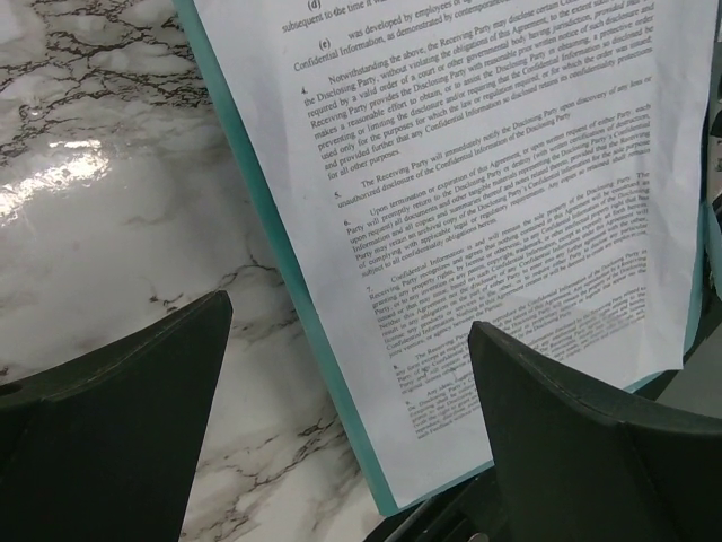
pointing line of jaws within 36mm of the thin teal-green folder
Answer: No
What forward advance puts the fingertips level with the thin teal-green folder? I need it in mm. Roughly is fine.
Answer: 71mm
